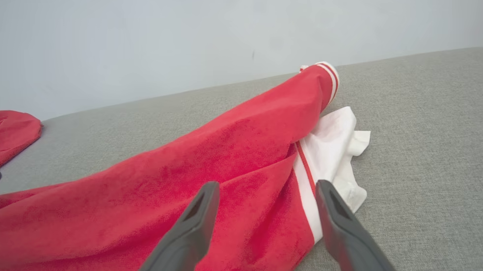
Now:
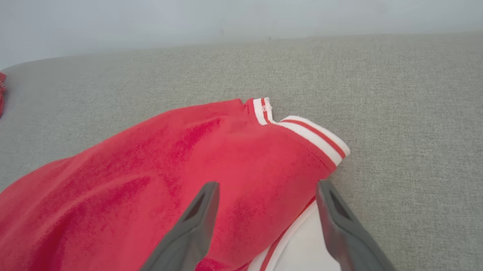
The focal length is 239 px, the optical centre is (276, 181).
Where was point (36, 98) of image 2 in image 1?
[70, 124]
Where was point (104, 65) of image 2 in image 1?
[127, 102]
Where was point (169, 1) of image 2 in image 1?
[176, 71]
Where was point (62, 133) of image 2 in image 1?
[92, 135]
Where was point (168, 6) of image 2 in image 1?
[176, 74]
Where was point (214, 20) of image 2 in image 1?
[209, 82]
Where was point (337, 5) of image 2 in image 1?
[295, 64]
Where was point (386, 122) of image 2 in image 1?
hidden
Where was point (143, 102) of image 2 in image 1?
[158, 111]
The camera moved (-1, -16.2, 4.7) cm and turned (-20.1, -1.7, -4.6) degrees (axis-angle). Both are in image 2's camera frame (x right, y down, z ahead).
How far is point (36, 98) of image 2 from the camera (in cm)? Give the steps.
Match in image 1: (70, 124)
Lens distortion: too large to triangulate
Estimated depth ~ 33.1 cm
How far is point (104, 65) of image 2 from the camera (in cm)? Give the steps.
Match in image 1: (127, 102)
Lens distortion: small
Without the rotation = (127, 102) rotated by (20.1, 1.7, 4.6) degrees = (117, -21)
Disparity in y = -21 - 65 = -86 px
Pixels from centre = -21 - 181 = -202 px
Depth = (focal length * move down - pixels from centre * move ahead) / disparity = (239 * (-16.2) - (-202) * 4.7) / (-86) = (-3871.8 - (-949.4)) / (-86) = -2922.4 / (-86) = 34.0 cm
